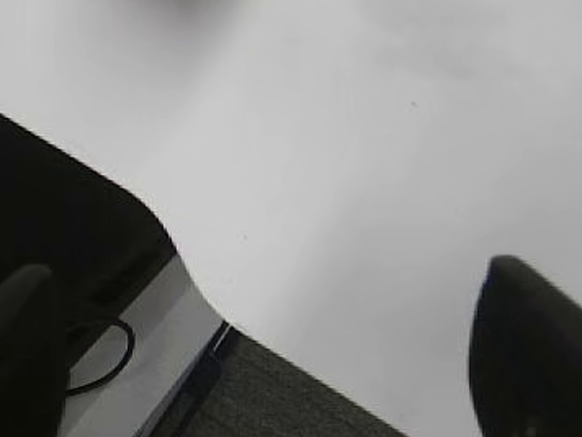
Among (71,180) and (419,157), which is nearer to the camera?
(419,157)

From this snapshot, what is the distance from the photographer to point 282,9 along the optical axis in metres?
0.28

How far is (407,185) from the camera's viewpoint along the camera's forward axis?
291 mm

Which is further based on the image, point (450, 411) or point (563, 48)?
point (450, 411)

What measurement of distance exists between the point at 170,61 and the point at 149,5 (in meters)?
0.02

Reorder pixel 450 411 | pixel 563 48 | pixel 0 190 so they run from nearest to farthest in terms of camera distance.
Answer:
pixel 563 48 < pixel 450 411 < pixel 0 190

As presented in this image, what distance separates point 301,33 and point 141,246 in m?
0.47

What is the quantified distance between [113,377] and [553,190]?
51.1cm

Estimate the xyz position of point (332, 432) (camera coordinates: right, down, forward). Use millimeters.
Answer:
(59, 302, 1163)

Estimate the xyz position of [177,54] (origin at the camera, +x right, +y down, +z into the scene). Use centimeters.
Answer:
(-4.2, -6.0, 29.1)

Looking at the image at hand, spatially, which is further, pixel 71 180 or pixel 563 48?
pixel 71 180

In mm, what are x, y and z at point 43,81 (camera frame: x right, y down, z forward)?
(-93, -52, 299)

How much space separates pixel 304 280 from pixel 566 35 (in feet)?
0.42

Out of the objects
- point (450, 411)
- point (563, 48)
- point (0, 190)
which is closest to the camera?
point (563, 48)

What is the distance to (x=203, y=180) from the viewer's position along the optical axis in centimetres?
30.0

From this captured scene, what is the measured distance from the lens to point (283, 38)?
0.28m

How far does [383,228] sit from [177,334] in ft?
1.87

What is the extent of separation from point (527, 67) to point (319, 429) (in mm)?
954

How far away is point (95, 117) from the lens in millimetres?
299

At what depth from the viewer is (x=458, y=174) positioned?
0.946 feet

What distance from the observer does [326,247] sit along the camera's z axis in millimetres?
299

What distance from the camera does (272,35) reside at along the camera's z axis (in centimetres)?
28.6

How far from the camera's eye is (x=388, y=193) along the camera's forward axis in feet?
0.96
